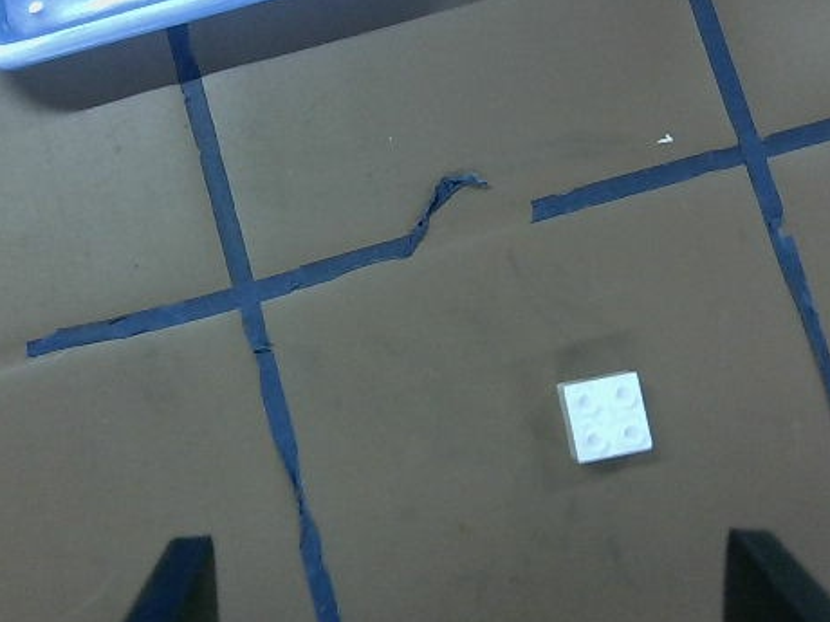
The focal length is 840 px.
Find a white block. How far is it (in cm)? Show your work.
Position in the image: (607, 422)
Edges: (597, 379), (614, 457)
Apparent size = √((614 − 597)² + (457 − 379)²) = 80 px
Real size ≈ 3.2 cm
Distance = focal length × real size / apparent size = 840 × 3.2 / 80 = 33.6 cm
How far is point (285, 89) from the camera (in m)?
0.388
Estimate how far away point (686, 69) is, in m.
0.384
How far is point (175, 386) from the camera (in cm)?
37.4
